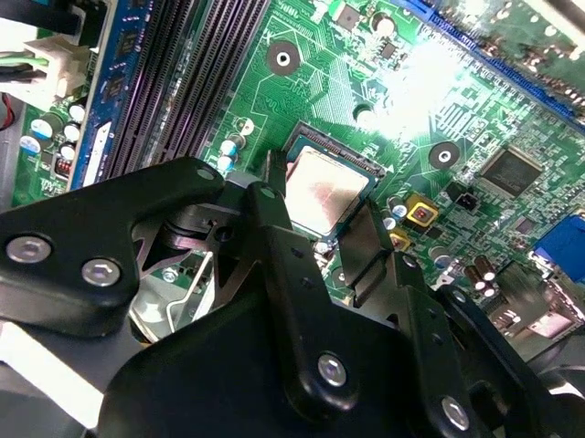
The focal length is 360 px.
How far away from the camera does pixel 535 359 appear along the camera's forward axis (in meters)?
0.135

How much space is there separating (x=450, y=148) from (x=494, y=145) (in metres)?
0.018

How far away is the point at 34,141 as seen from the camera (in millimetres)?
140

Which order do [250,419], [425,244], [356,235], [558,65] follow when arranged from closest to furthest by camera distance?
[250,419] → [558,65] → [356,235] → [425,244]

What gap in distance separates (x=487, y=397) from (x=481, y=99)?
10.3 cm

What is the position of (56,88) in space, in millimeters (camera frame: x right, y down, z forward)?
(-76, -42, 115)

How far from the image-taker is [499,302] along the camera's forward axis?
0.609ft

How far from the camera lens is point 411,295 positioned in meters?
0.100

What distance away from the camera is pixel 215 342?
0.065 metres

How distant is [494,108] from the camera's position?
137 mm

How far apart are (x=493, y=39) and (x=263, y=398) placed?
10.3 cm

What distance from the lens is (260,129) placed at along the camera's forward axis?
0.473 feet

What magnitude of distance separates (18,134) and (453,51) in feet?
0.587

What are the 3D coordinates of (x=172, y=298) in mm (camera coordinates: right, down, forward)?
(-68, 47, 206)

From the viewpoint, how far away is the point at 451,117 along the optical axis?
0.139 meters

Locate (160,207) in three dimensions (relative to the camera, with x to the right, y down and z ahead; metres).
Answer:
(-0.032, -0.002, 0.088)

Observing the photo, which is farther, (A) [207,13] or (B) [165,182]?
(A) [207,13]

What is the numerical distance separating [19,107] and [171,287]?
0.111 m

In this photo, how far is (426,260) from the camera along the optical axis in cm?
17.7

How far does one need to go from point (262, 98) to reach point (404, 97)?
5.4cm

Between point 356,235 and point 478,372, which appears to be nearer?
point 478,372

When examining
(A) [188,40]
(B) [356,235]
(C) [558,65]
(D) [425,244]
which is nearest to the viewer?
(C) [558,65]
